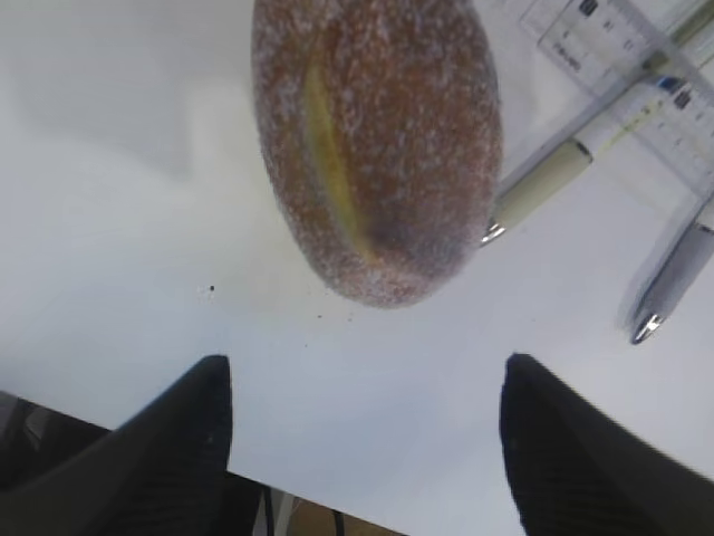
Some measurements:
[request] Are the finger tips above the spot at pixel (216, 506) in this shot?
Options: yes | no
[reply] yes
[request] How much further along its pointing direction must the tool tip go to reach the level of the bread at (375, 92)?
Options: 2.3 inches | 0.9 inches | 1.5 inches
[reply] 0.9 inches
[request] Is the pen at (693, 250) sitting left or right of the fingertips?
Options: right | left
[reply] right
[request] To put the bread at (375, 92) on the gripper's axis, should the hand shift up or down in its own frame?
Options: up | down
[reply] up
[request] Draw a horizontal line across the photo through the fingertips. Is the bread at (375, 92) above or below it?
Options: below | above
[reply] above
